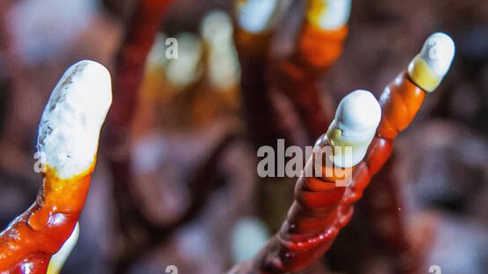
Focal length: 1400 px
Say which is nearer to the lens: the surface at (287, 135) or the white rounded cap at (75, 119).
The white rounded cap at (75, 119)
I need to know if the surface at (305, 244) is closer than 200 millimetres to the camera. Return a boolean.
False
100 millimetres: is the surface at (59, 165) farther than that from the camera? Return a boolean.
True
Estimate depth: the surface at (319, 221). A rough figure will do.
Roughly 265 millimetres
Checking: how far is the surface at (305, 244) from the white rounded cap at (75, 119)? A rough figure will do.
Roughly 54 millimetres
